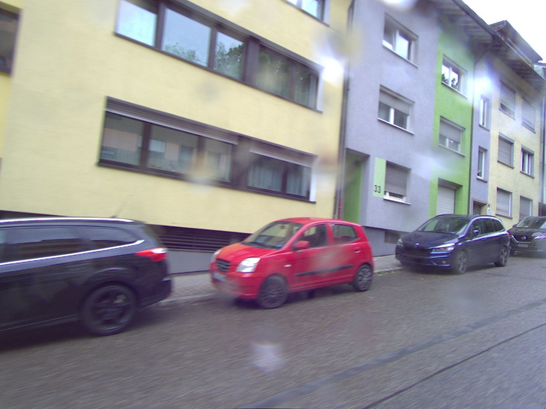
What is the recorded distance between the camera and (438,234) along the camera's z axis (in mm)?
9439

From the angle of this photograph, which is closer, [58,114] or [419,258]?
[58,114]

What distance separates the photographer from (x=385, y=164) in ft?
42.3

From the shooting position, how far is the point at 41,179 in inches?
250

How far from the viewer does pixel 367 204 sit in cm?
1198

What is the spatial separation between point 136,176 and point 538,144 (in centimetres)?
2461

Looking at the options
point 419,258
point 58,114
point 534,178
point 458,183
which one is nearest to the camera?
point 58,114

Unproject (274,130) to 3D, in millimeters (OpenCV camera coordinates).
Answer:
(38, -2014, 9550)

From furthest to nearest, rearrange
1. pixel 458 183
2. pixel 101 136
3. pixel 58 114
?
1. pixel 458 183
2. pixel 101 136
3. pixel 58 114

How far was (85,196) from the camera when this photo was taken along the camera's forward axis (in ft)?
22.4

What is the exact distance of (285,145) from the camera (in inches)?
396

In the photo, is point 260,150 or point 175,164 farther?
point 260,150

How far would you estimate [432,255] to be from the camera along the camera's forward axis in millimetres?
9173

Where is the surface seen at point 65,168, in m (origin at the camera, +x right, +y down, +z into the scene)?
(-4.11, -0.69, 6.60)

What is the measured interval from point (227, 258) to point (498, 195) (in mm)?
18438

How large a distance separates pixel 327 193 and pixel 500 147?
45.6 feet

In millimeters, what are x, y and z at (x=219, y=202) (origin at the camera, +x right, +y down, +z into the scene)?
(-1362, -56, 8555)

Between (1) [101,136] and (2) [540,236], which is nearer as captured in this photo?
(1) [101,136]

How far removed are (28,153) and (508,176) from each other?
2200cm

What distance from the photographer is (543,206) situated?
22.2 metres

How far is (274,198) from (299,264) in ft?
12.1

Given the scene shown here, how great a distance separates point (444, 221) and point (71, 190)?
1015cm

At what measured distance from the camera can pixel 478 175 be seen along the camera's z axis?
1735cm
